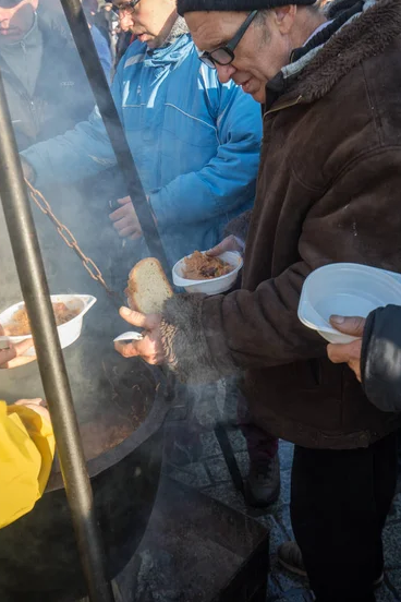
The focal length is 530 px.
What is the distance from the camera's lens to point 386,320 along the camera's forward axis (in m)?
1.33

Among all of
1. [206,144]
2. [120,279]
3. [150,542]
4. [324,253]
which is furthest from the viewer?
[120,279]

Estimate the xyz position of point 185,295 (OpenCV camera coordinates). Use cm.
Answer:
(-5, -2, 195)

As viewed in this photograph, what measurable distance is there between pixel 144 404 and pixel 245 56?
60.9 inches

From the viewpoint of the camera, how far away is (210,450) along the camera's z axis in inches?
143

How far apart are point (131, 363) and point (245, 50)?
1.47m

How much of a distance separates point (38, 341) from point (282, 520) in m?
2.30

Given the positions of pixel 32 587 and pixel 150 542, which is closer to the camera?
pixel 32 587

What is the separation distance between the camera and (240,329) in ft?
5.76

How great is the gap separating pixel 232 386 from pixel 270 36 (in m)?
2.41

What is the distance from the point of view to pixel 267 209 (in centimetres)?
180

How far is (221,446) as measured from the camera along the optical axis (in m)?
3.24

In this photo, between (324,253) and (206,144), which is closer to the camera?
(324,253)

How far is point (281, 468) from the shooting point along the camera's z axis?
3.43 meters

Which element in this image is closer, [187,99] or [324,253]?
[324,253]

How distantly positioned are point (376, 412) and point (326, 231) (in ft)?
2.33

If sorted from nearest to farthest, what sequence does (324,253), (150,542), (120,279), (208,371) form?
(324,253)
(208,371)
(150,542)
(120,279)

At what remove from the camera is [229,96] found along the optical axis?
284 centimetres

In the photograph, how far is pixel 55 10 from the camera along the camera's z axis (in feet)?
15.1

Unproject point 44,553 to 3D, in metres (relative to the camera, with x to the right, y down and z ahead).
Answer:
(-0.53, 0.85, 1.81)

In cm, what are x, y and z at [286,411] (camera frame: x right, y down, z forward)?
(32, 41, 199)

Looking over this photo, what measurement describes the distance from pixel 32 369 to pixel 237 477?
1377 mm

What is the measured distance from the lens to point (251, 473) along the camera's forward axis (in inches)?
125
